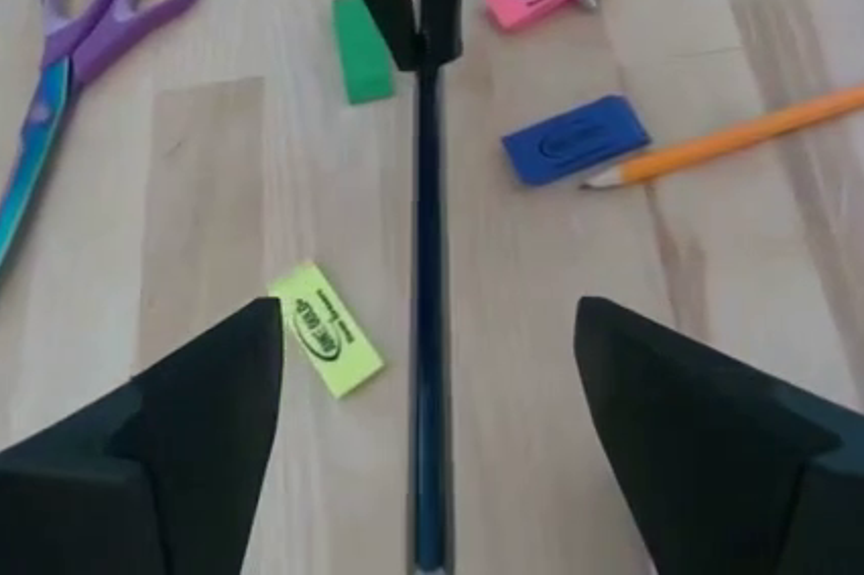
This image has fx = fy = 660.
**Suppose a caption reads 'the blue eraser seen at <576, 139> appears on the right side of the purple-teal scissors'. Is the caption correct?**
yes

**Which side of the green eraser seen at <362, 47>, right or left in the camera view, faces away from the purple-teal scissors?**
right

**If you're looking at the yellow eraser seen at <324, 328> in the image and want to look at the blue eraser seen at <576, 139> next, which way do you shift your gaze, left or right?**
right

**In top-left-origin pixel coordinates, is the y of the yellow eraser seen at <324, 328> minus the y of the blue eraser seen at <576, 139> negative or positive?**
positive

